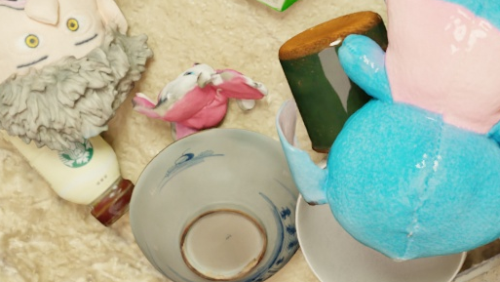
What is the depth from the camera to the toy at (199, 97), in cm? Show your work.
Opposite edges: (133, 101), (266, 91)
True size across the view ~ 10.5 cm
Apparent size = sqrt((266 - 133)**2 + (101 - 91)**2) = 133 px
Focal length ~ 890 px
Distance = focal length * true size / apparent size = 890 * 10.5 / 133 = 70.3 cm
